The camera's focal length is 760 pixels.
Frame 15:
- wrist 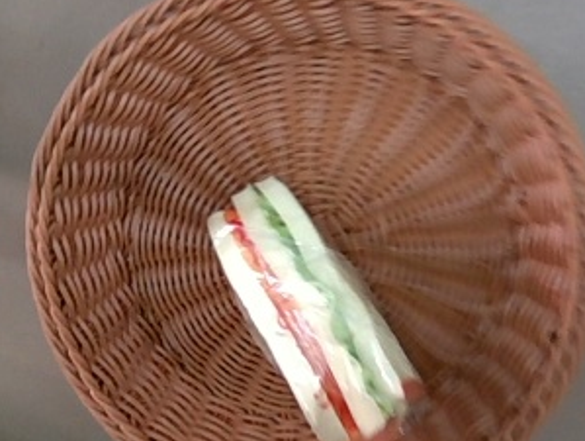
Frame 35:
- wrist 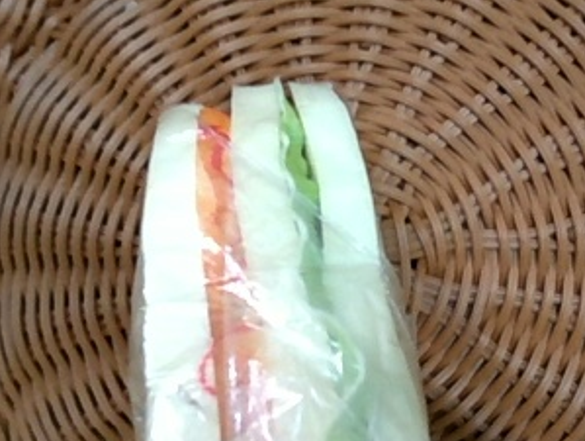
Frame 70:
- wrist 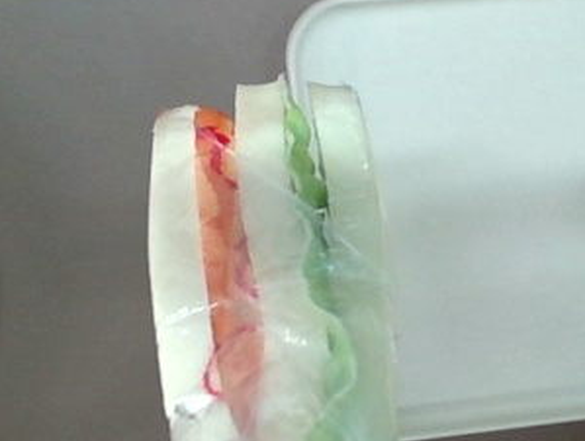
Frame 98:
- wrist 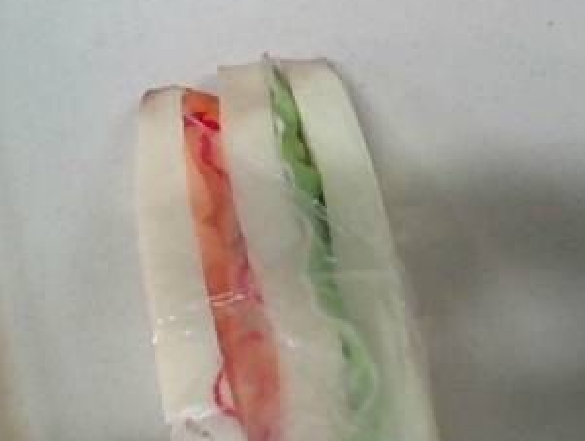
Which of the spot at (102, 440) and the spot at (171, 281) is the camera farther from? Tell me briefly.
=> The spot at (102, 440).
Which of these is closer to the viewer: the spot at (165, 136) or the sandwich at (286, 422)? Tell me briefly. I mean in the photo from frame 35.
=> I'd say the sandwich at (286, 422).
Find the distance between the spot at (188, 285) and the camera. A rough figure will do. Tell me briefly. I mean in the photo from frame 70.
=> Maybe 15 cm.
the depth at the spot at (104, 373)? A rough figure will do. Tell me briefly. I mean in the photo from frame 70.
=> Somewhere near 46 cm.
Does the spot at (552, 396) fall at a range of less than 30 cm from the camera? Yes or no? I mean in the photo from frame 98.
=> Yes
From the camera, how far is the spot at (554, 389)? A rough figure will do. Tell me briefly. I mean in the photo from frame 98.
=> That's 19 cm.
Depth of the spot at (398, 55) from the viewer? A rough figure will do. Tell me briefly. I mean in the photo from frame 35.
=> Close to 21 cm.
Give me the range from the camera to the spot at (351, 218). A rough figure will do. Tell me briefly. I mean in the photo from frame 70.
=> I'd estimate 16 cm.
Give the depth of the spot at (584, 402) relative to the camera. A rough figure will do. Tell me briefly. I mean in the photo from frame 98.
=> About 18 cm.
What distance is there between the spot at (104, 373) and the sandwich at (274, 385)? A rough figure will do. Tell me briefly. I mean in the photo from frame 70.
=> Roughly 34 cm in a straight line.
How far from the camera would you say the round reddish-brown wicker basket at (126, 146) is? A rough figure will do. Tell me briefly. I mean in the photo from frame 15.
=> Roughly 42 cm from the viewpoint.
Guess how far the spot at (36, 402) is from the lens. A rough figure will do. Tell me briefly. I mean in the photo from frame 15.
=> 48 cm or so.
